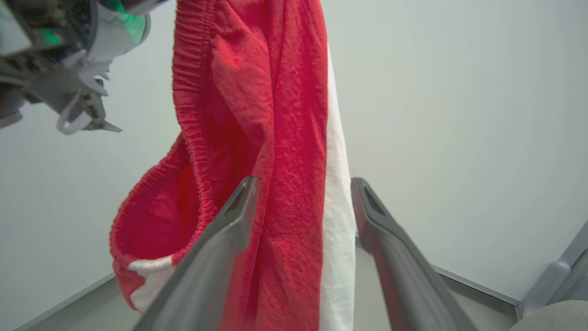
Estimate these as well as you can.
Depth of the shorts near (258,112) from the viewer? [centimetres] about 12.7 centimetres
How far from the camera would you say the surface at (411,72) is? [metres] about 0.546 metres
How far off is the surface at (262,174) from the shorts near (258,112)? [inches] about 1.3 inches
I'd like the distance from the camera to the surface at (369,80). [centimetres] about 60.4 centimetres
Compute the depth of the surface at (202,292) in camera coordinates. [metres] about 0.062 metres
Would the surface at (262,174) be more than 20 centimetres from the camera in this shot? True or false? false
